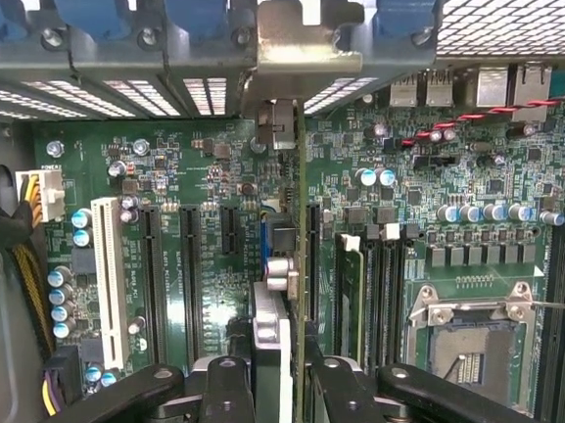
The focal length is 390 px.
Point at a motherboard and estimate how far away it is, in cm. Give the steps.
Position in the image: (426, 241)
Endpoints: (47, 255), (548, 260)
Size in pixels = √((548 - 47)² + (260 - 255)²) = 501 px
Physical size ≈ 27.3 cm
Depth = focal length × physical size / size in pixels = 390 × 27.3 / 501 = 21.3 cm
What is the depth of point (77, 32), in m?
0.081
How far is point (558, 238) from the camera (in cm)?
21.3
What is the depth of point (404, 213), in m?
0.205
